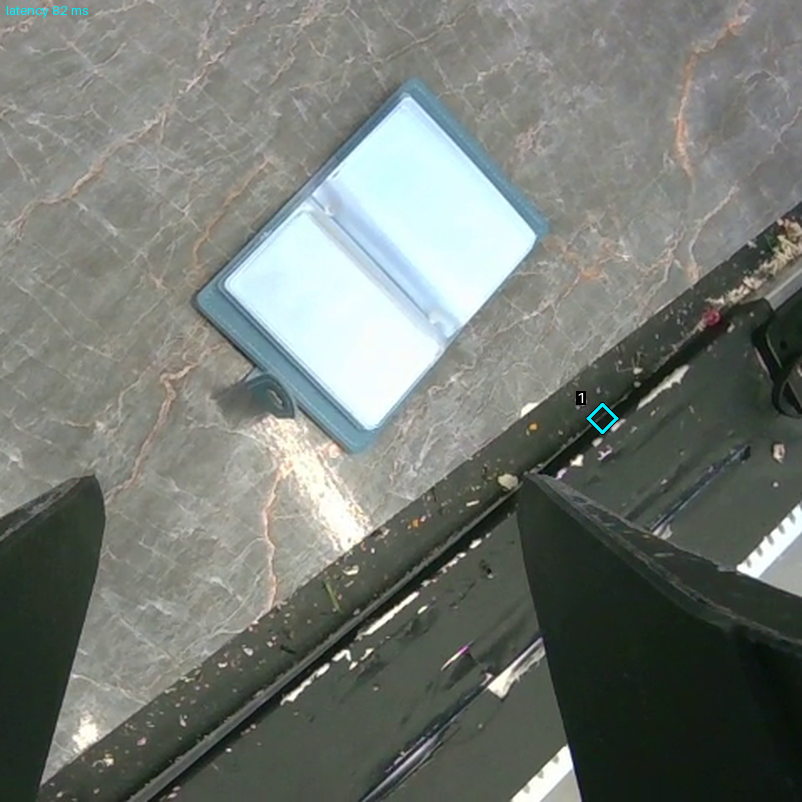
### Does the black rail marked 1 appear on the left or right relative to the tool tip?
right

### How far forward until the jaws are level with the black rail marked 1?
roughly 16.8 centimetres

